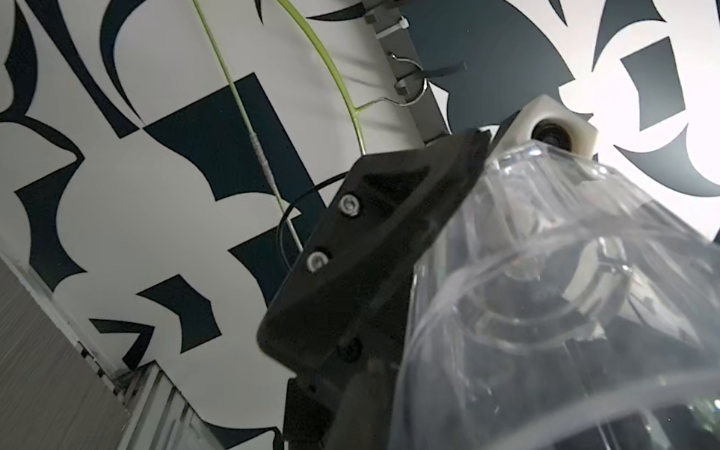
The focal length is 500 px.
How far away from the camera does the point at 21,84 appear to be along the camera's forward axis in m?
0.53

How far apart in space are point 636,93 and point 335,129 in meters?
0.36

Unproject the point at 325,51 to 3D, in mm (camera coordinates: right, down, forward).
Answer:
(-34, -169, 496)

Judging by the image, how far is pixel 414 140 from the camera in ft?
1.90

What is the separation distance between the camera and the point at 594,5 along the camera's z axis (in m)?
0.52

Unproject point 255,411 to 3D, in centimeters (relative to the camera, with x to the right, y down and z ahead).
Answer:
(-14.2, 23.3, 77.1)

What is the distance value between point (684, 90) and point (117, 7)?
2.129ft

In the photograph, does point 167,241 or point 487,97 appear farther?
point 167,241

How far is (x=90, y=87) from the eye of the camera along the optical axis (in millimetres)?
533

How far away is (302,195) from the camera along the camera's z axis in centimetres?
60.6

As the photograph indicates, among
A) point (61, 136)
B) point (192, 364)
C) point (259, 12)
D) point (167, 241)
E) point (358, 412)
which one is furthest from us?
point (192, 364)

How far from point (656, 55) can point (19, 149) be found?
28.53 inches

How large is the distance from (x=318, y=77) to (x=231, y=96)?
97mm

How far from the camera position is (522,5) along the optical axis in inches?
20.28

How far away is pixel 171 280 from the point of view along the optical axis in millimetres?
654

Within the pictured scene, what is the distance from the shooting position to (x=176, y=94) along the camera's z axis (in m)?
0.54

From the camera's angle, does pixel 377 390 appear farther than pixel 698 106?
No

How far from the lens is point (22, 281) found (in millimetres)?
562

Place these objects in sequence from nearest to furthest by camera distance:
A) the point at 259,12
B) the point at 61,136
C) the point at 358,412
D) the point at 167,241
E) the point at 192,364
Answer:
the point at 358,412 → the point at 259,12 → the point at 61,136 → the point at 167,241 → the point at 192,364

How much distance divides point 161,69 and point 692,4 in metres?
0.60

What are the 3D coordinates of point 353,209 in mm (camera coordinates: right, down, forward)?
(-2, -6, 158)

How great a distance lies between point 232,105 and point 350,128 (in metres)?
0.13

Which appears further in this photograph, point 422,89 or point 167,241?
point 167,241
